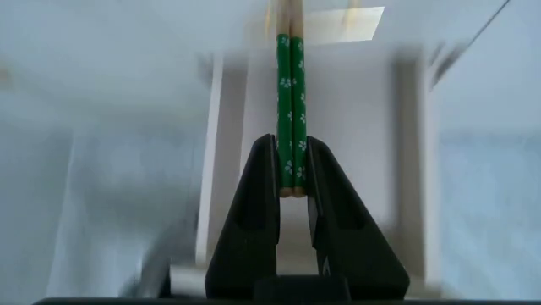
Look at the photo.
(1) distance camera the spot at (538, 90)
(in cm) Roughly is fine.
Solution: 48
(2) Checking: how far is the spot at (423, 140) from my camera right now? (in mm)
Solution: 400
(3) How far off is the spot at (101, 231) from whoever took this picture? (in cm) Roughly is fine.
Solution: 109
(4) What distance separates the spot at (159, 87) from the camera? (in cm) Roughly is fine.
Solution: 56
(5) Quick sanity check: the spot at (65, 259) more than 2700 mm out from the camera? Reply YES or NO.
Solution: NO
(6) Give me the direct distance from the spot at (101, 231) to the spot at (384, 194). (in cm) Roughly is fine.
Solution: 108
